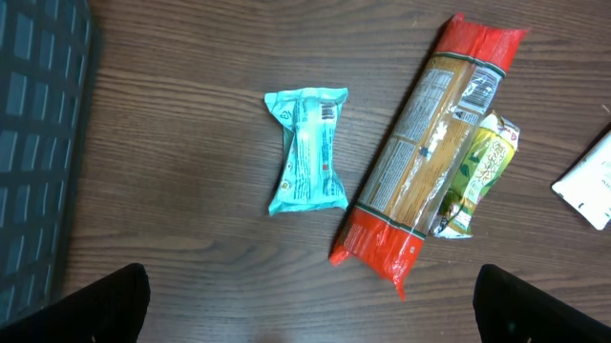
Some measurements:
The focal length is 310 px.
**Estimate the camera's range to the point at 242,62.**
It's 0.33 m away.

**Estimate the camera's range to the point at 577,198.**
It's 0.36 m away.

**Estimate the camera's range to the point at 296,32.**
It's 0.33 m away.

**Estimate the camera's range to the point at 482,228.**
It's 0.36 m away.

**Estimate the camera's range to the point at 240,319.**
It's 0.33 m away.

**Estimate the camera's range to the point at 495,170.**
It's 0.32 m away.

